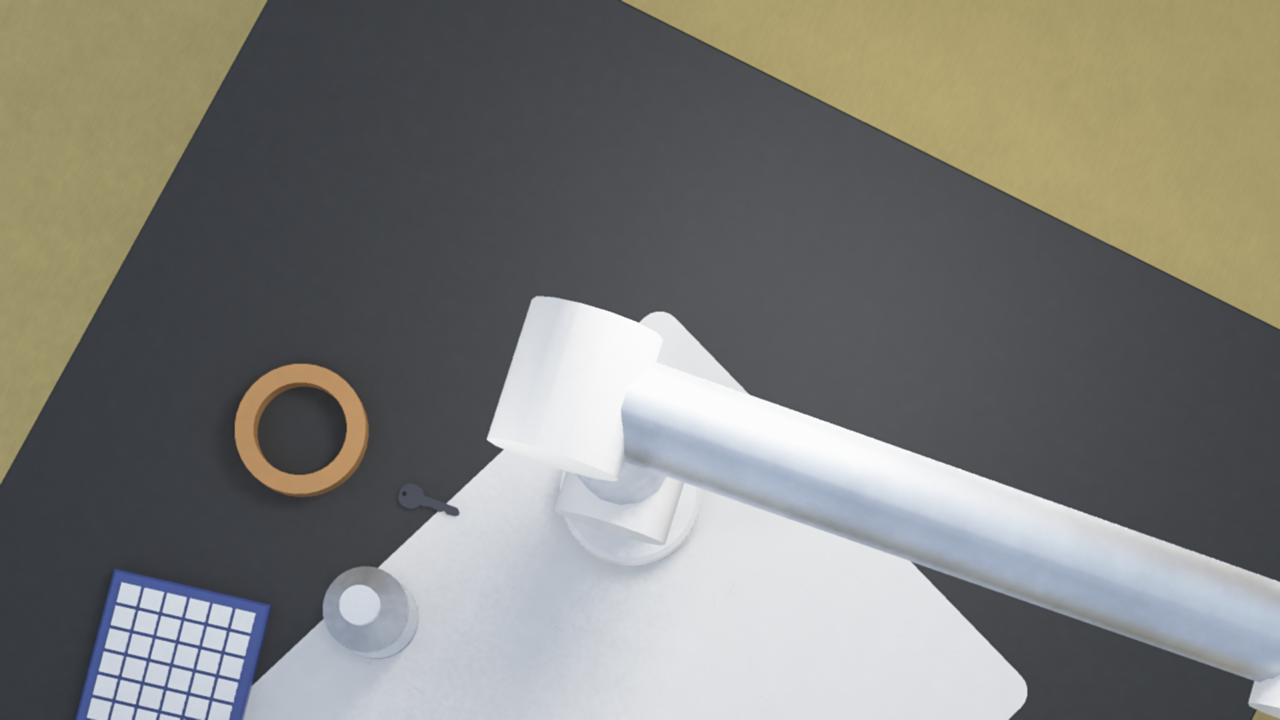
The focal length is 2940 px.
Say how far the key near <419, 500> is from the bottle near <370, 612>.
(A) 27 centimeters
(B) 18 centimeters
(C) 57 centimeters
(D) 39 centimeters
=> (B) 18 centimeters
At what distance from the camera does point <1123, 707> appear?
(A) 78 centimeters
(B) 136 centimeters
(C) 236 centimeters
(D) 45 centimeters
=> (C) 236 centimeters
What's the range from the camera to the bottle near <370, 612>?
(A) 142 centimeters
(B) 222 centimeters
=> (B) 222 centimeters
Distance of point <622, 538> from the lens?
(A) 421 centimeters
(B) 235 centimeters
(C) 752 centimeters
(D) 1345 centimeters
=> (B) 235 centimeters
